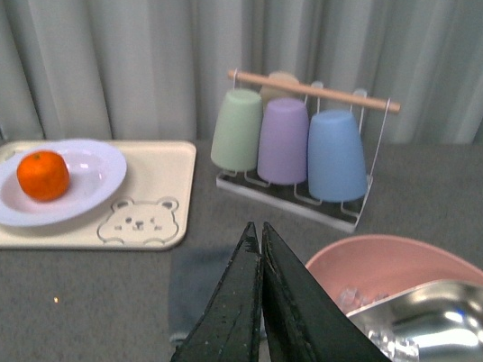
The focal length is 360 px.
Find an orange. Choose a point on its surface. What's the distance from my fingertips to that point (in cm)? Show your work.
Where the fingertips would meet: at (247, 230), depth ≈ 10.0 cm
Orange: at (43, 177), depth ≈ 53.8 cm
Forward = object depth − fingertip depth = 53.8 − 10.0 = 43.8 cm
Right of the fingertips ≈ -27.3 cm
Down from the fingertips ≈ 1.9 cm
Total distance = √(forward² + right² + down²) = √(43.8² + (-27.3)² + 1.9²) = 51.6 cm
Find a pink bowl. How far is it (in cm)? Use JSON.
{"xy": [374, 263], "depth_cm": 37.4}
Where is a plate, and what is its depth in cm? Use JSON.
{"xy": [95, 164], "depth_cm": 65.6}
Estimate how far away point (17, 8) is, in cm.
62.1
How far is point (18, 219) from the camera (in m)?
0.507
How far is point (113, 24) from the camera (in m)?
0.626
